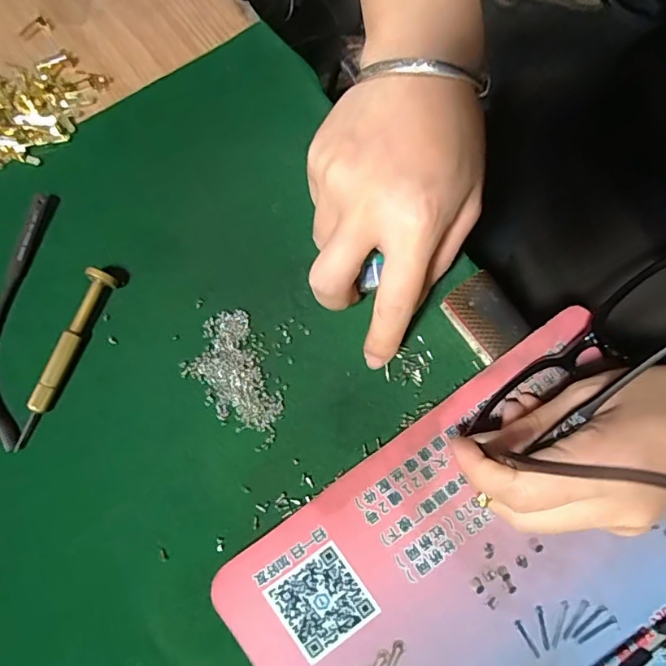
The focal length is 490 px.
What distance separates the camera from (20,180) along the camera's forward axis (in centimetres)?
27.2

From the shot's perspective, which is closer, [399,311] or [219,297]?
[399,311]

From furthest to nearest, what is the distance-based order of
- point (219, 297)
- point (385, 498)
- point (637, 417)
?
1. point (219, 297)
2. point (385, 498)
3. point (637, 417)

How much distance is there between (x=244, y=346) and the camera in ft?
0.818

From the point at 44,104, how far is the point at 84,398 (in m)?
0.169

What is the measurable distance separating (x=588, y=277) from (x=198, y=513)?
0.277 meters

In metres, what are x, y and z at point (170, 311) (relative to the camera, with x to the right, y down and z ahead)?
(-0.084, -0.010, 0.255)

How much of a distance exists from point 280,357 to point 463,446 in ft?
0.326

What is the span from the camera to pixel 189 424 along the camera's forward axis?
9.37 inches

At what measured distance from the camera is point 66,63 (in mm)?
291

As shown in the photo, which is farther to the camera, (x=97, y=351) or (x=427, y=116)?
(x=97, y=351)

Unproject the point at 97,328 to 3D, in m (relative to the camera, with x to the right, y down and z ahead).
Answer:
(-0.120, -0.002, 0.249)

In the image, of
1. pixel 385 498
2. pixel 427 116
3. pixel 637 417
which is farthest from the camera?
pixel 385 498

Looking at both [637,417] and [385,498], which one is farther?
[385,498]

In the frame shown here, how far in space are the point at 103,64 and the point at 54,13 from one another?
1.82 inches

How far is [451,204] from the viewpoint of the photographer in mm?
210

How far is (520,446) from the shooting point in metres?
0.205

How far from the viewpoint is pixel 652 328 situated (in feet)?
0.987

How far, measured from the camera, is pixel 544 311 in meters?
0.344

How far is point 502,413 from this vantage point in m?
0.235

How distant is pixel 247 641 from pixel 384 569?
69mm

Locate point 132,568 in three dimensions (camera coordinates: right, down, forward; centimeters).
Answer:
(-9.2, 10.9, 21.7)

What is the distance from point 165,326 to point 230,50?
171 mm
